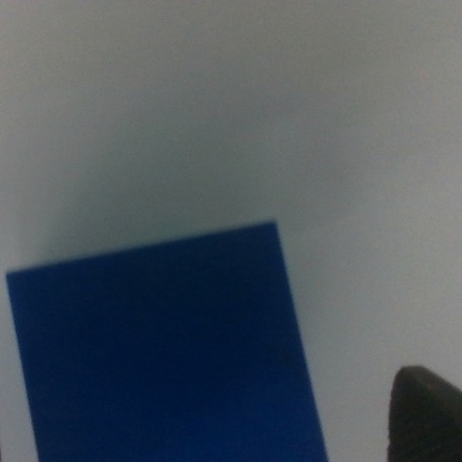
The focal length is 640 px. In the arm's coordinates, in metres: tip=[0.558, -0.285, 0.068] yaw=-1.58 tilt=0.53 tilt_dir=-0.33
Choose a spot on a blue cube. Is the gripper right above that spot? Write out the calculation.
Blue cube: at (175, 420)
Going straight down, the gripper lands at: (177, 402)
Gap right in the image ≈ -0.001 m
Gap up in the image ≈ -0.003 m
Image right, in the arm's axes = (cos(yaw), sin(yaw)) = (cos(-1.58), sin(-1.58)) = (-0.009, -1.000)
Image up, in the arm's axes = (-sin(yaw), cos(yaw)) = (1.000, -0.009)
Move = gap right × image right + gap up × image up = -0.001 × (-0.009, -1.000) + (-0.003) × (1.000, -0.009) = (-0.003, 0.001) m
Target = tip + move = (0.558, -0.285) + (-0.003, 0.001) = (0.555, -0.284) m
Distance to move = √((-0.003)² + 0.001²) = 0.003 m
Lined up (within 0.02 m)? 0.003 < 0.02, so yes
